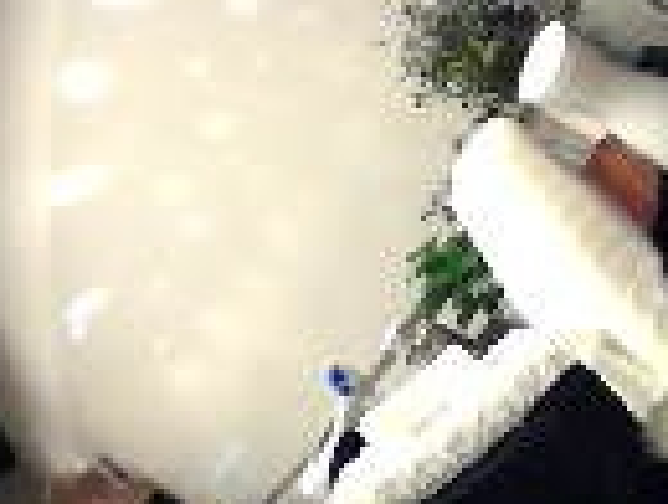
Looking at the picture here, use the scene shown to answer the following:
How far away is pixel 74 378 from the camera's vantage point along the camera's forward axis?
1.879 meters

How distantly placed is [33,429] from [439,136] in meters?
4.268

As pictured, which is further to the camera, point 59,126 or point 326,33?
point 59,126

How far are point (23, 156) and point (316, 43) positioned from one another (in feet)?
4.443

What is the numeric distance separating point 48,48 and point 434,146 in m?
1.262

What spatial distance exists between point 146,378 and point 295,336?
0.818 meters

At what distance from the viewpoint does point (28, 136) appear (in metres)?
1.205

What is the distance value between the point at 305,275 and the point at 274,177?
26.2 centimetres

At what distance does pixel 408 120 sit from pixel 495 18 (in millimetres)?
284

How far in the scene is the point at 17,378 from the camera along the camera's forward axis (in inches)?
99.23

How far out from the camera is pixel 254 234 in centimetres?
99.8

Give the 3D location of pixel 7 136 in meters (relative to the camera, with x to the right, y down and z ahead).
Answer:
(-1.374, -0.385, 1.269)

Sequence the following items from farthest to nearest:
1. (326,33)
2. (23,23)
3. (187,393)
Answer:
(187,393) → (23,23) → (326,33)

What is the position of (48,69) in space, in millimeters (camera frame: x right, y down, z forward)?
(-978, -556, 1018)

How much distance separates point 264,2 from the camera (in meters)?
0.696

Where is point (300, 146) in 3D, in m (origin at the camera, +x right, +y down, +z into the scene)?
(-0.072, -0.227, 0.837)

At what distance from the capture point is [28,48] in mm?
1013

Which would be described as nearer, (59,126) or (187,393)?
(59,126)

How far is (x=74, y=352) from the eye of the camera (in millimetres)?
1732

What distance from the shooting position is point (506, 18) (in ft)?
1.588

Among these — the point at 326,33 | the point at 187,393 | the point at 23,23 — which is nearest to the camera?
the point at 326,33

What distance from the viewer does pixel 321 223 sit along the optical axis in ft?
3.006

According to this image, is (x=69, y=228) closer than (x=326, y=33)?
No
